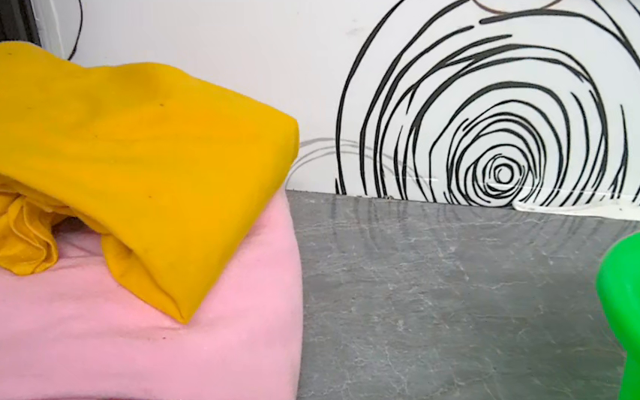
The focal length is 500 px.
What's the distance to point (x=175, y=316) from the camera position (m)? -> 0.220 m
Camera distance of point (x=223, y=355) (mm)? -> 223 mm
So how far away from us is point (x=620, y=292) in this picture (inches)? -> 7.8 in
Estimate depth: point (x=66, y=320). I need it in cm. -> 21.4 cm
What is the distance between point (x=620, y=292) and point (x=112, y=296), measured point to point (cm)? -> 21.6 cm
